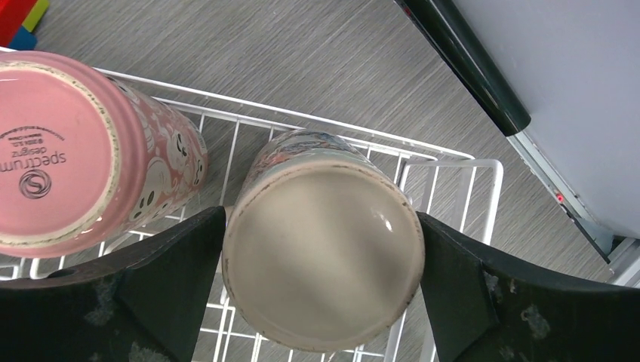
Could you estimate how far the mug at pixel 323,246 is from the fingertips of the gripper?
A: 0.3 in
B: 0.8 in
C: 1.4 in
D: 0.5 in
C
